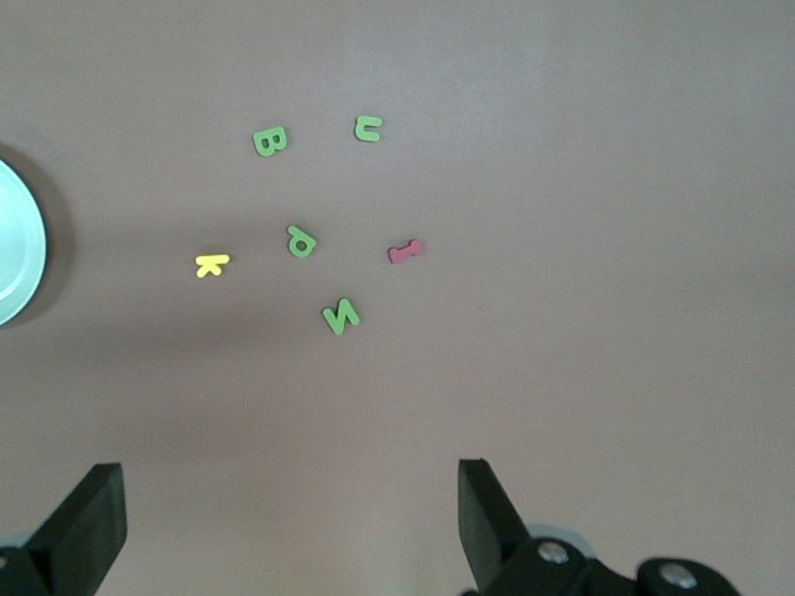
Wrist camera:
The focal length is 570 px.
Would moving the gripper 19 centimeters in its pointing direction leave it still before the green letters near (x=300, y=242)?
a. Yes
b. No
a.
